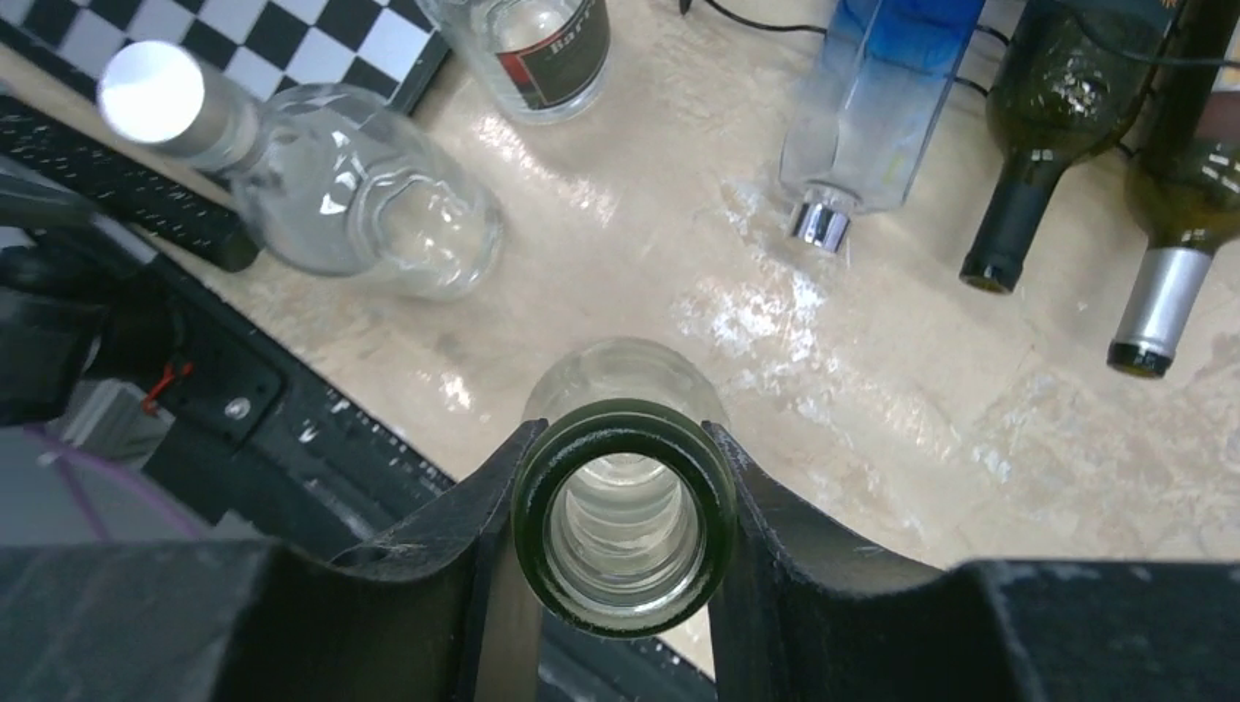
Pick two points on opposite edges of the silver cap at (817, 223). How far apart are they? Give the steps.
True size ≈ 2.8 cm
Edge pixels: (796, 215), (843, 233)
Size in the image = √((843 − 796)² + (233 − 215)²) = 50 px
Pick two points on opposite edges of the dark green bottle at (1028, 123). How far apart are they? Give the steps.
True size ≈ 6.4 cm
Edge pixels: (987, 107), (1101, 153)
Size in the image = √((1101 − 987)² + (153 − 107)²) = 123 px
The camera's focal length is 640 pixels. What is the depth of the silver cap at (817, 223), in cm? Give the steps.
Distance = focal length × true size ÷ size in the image = 640 × 2.8 ÷ 50 = 35.8 cm
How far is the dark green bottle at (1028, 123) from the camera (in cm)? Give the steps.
Distance = focal length × true size ÷ size in the image = 640 × 6.4 ÷ 123 = 33.3 cm
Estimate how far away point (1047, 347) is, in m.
0.405
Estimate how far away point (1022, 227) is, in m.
0.347
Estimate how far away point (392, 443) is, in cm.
43.1
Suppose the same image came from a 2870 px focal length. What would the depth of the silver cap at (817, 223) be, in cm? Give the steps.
Distance = focal length × true size ÷ size in the image = 2870 × 2.8 ÷ 50 = 160.7 cm
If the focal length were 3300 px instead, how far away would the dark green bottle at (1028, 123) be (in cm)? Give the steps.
Distance = focal length × true size ÷ size in the image = 3300 × 6.4 ÷ 123 = 171.7 cm
